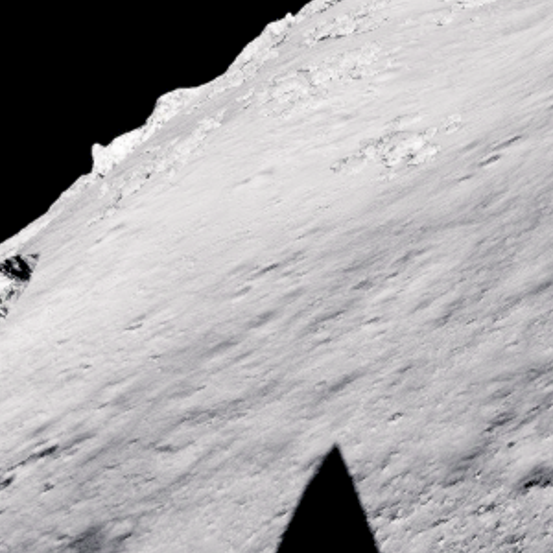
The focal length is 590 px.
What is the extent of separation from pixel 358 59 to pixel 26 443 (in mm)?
23578

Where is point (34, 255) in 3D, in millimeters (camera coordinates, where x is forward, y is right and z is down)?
(35957, -13090, -1610)

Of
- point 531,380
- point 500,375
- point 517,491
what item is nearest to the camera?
point 517,491

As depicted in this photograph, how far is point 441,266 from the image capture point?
1401 cm

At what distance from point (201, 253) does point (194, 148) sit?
1276 centimetres

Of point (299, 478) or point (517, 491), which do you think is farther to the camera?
point (299, 478)

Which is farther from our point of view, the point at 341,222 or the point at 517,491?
the point at 341,222

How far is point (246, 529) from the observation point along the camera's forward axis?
414 inches

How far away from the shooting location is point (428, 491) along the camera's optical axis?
8.65 meters

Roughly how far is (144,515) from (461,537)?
6904 millimetres

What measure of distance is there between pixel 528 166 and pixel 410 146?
6.21 metres

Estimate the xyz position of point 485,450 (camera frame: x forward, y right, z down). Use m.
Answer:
(8.52, 2.97, 2.39)

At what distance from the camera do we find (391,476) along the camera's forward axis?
9.39m

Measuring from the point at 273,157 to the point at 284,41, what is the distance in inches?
853

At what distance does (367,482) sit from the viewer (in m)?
9.65

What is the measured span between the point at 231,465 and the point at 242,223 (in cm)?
1326

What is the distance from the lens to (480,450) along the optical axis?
28.2 feet

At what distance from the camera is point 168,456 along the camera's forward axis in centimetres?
1412

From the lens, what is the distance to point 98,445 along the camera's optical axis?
16.7 metres

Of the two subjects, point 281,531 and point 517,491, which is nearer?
point 517,491

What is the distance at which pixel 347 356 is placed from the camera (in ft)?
43.2

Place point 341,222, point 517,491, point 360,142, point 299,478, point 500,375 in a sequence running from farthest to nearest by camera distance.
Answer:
point 360,142 → point 341,222 → point 299,478 → point 500,375 → point 517,491

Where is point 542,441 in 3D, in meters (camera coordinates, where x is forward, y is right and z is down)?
(7.97, 3.58, 2.17)
